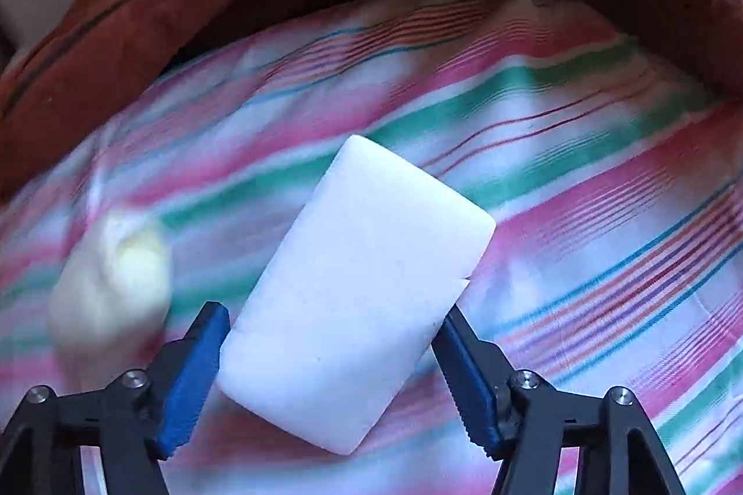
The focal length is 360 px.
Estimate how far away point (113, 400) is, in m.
0.062
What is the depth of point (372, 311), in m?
0.101
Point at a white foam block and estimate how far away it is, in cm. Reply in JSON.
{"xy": [374, 261], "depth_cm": 10.2}
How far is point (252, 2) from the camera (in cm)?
19.7
